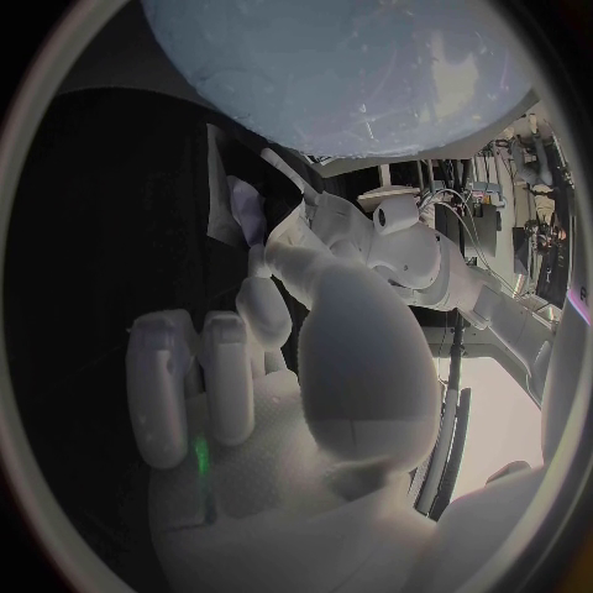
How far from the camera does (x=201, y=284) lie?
0.525m

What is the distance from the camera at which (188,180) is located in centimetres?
45.3

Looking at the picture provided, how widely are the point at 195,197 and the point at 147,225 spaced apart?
0.191 meters

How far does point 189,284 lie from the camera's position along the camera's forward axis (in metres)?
0.485

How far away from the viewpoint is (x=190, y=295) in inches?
19.23

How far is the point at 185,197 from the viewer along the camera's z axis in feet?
1.483

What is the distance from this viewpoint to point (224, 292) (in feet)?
1.998

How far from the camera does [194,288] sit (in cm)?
50.2

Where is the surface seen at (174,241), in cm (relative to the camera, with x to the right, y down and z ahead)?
(-36.4, -13.7, 43.4)

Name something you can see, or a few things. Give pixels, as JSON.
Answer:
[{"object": "balloon", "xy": [346, 75]}, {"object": "packet", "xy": [241, 204]}]

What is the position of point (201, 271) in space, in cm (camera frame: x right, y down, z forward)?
(-30.9, -6.9, 52.4)

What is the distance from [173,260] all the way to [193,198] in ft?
0.615

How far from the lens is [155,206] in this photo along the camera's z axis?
367 millimetres
